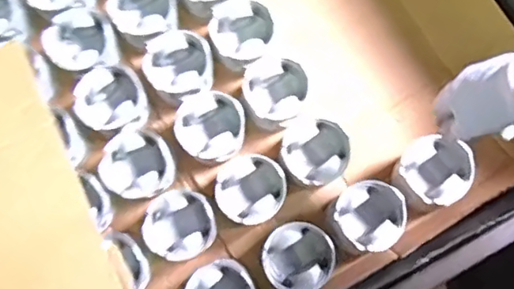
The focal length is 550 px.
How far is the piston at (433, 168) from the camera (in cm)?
75.1
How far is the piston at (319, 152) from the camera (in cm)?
78.0
